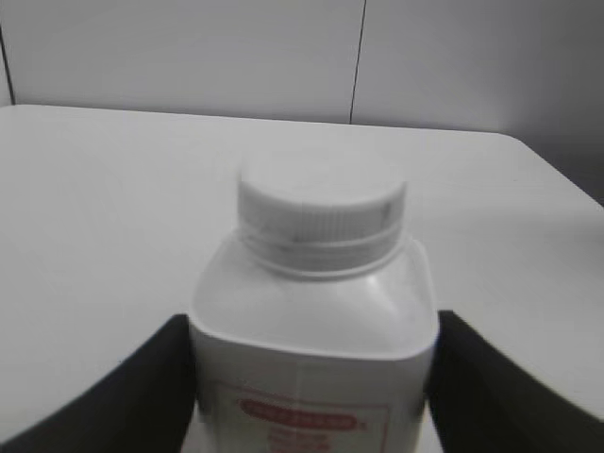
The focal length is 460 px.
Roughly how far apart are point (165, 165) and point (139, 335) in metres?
0.179

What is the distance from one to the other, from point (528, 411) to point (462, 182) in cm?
30.8

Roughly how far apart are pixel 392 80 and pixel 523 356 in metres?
0.312

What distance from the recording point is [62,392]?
186 millimetres

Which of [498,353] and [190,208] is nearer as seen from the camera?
[498,353]

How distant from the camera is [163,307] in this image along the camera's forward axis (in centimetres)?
22.9

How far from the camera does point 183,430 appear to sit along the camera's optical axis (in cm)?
10.6

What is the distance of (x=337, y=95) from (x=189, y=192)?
0.205 meters

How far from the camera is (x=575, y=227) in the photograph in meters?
0.315

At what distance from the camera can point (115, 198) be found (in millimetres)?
317

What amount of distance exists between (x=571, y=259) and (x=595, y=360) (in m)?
0.085

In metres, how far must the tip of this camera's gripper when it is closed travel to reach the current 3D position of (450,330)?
0.035

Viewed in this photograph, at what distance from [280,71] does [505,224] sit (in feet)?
0.835

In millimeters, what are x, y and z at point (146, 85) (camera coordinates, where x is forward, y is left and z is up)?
(460, 153, 124)

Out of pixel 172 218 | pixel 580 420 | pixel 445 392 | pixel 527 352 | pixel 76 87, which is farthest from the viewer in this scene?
pixel 76 87

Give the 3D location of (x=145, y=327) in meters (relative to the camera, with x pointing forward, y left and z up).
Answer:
(0.217, 0.073, -0.054)

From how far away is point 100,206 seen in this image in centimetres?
30.8

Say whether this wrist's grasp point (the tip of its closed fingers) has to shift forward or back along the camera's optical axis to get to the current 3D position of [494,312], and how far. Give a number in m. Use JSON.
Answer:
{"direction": "forward", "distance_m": 0.119}

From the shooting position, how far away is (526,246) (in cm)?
29.2

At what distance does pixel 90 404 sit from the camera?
79 millimetres

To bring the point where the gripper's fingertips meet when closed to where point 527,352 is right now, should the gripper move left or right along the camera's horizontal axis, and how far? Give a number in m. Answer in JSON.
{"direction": "right", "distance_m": 0.101}

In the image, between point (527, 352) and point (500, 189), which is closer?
point (527, 352)

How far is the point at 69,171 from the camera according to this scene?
349mm

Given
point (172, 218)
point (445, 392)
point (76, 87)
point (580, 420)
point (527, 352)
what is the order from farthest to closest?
point (76, 87)
point (172, 218)
point (527, 352)
point (445, 392)
point (580, 420)

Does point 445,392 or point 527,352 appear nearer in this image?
point 445,392

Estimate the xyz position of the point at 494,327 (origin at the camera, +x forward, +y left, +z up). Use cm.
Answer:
(22.9, -9.5, -5.7)

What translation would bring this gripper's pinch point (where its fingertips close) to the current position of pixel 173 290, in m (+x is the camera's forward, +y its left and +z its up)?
(0.121, 0.069, -0.006)
